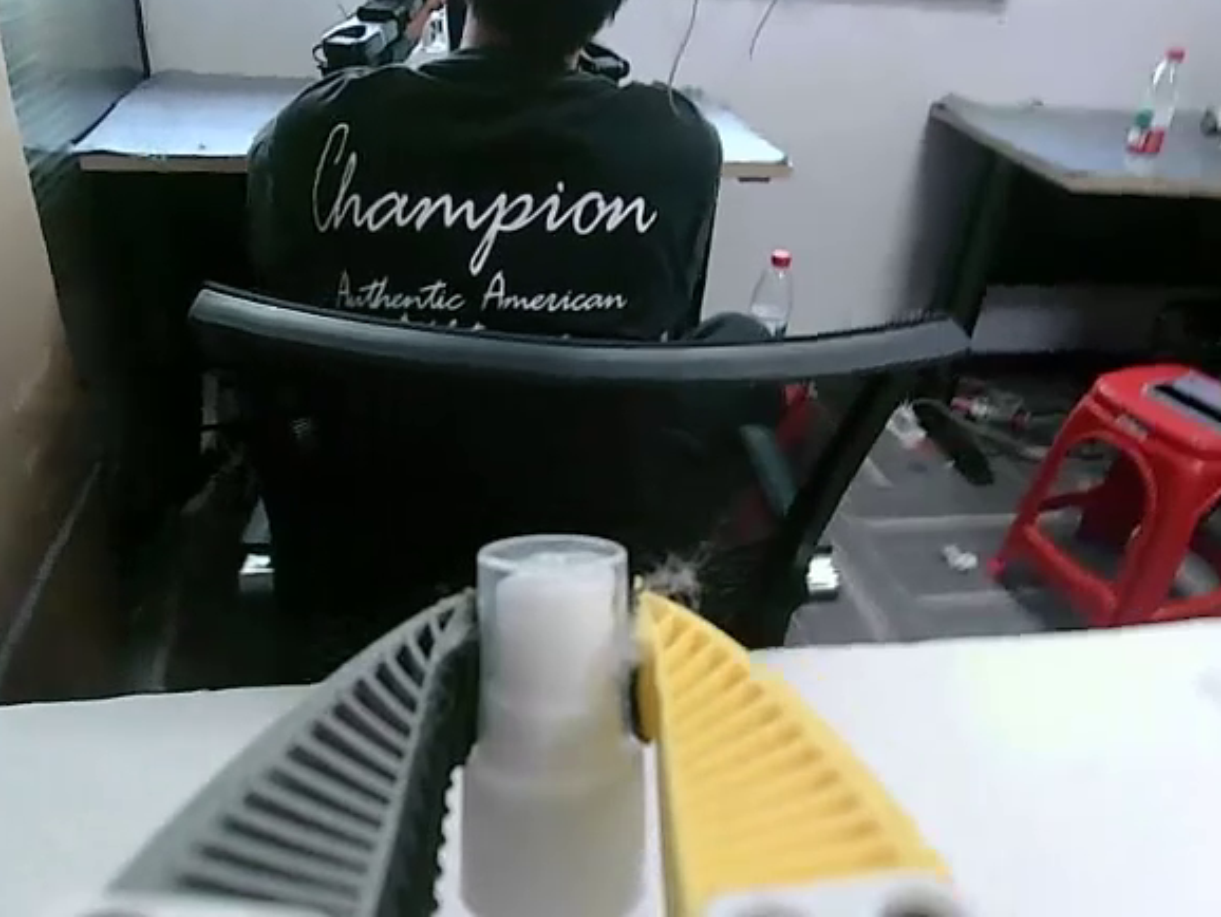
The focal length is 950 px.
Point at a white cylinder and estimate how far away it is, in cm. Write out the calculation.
Position in the image: (554, 816)
Opposite edges: (480, 726), (628, 726)
Apparent size = 628 − 480 = 148 px
Actual size ≈ 1.9 cm
Depth = focal length × actual size / apparent size = 950 × 1.9 / 148 = 12.2 cm
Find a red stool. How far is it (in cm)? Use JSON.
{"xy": [1179, 425], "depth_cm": 160.8}
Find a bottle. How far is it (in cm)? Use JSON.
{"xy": [1152, 123], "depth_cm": 183.2}
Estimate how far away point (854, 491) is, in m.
2.084
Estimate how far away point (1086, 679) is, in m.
0.610
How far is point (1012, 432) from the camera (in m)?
2.316
